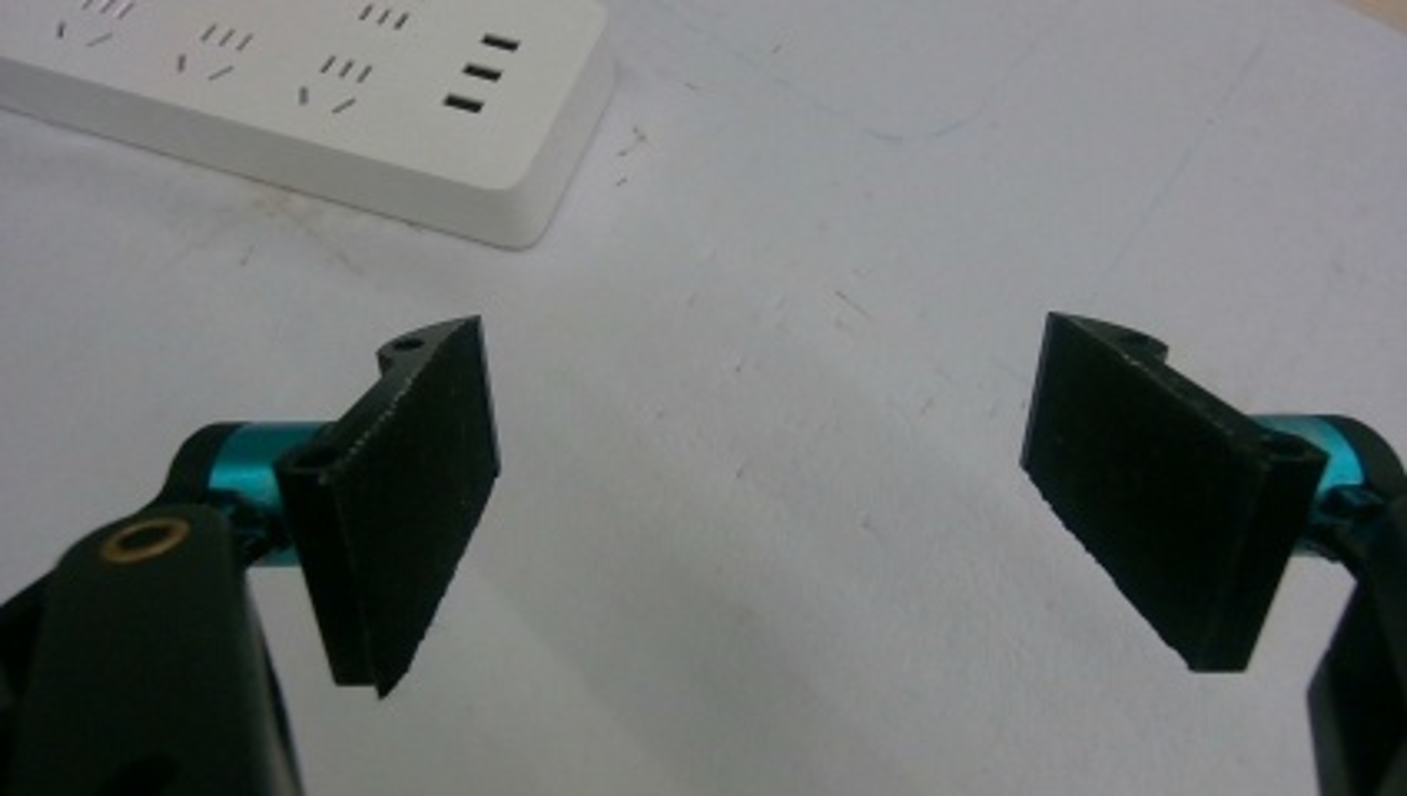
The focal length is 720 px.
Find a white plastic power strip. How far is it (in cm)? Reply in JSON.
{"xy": [406, 107], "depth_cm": 21.9}
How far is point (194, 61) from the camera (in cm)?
22.4
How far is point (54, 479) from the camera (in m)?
0.197
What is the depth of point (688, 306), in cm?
22.8
